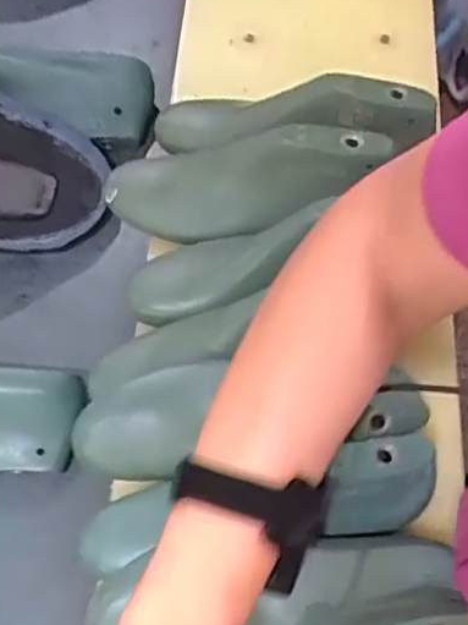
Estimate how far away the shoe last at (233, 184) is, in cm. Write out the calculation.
Edges: (111, 212), (394, 147)
True size ≈ 25.4 cm
Apparent size = √((394 - 111)² + (212 - 147)²) = 290 px
Focal length ≈ 760 px
Depth = focal length · true size / apparent size = 760 · 25.4 / 290 = 66.6 cm
